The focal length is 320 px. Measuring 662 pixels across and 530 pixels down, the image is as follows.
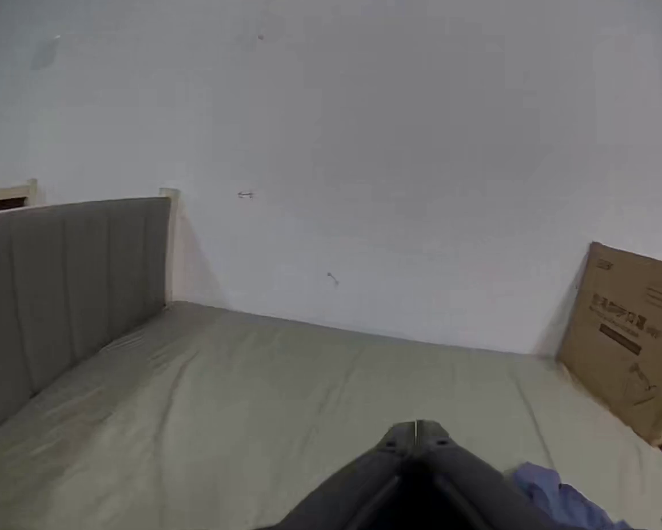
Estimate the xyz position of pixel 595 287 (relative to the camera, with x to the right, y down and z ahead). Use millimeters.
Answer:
(943, 66, 900)

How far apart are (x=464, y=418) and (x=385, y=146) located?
817 millimetres

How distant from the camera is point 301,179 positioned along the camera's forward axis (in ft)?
3.364

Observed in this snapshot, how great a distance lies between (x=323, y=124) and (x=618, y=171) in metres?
1.110

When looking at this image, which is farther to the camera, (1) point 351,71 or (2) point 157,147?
(2) point 157,147

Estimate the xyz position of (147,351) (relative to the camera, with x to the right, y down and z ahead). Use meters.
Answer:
(-0.481, 0.205, 0.749)

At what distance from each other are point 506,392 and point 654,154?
1190 millimetres

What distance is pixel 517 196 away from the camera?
3.155 ft

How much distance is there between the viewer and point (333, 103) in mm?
974

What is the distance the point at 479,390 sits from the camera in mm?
761

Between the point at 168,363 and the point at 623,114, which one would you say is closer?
the point at 168,363

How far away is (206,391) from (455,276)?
0.826 metres

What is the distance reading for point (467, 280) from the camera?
1029 millimetres

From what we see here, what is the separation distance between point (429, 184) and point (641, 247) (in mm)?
945

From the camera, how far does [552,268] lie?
991mm

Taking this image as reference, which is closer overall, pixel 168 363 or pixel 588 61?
pixel 168 363

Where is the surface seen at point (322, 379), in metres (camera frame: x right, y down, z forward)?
(-0.027, 0.273, 0.754)

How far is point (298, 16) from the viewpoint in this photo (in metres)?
0.927

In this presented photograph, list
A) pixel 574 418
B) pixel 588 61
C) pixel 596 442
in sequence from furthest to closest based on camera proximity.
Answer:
pixel 588 61, pixel 574 418, pixel 596 442

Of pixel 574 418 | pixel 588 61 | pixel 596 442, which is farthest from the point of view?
pixel 588 61

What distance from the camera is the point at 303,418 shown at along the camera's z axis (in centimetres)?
60.1

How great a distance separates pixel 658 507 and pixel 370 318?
0.989 metres

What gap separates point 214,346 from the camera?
837 millimetres
